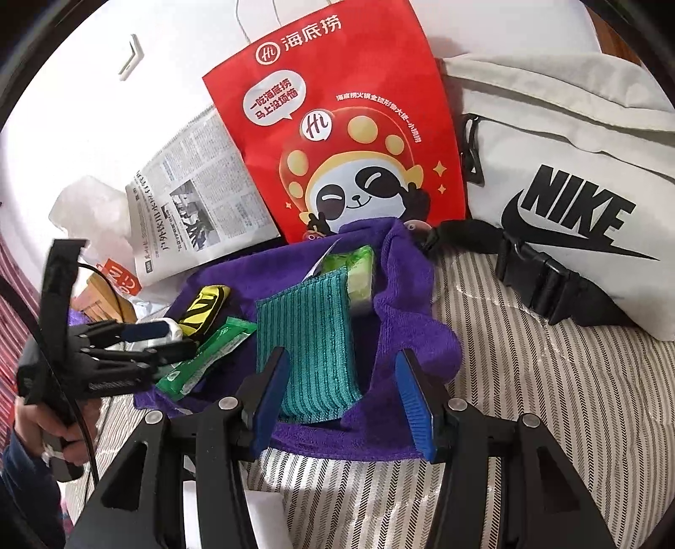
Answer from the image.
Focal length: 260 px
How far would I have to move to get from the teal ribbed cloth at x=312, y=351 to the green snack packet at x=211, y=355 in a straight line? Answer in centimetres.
approx. 12.5 centimetres
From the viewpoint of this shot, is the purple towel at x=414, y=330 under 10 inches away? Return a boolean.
true
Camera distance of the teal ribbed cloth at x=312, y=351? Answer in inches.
approx. 7.1 inches
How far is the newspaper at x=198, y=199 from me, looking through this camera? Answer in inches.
approx. 12.2 inches
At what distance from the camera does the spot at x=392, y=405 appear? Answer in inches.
approx. 4.8 inches
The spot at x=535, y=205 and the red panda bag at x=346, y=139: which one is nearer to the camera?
the spot at x=535, y=205
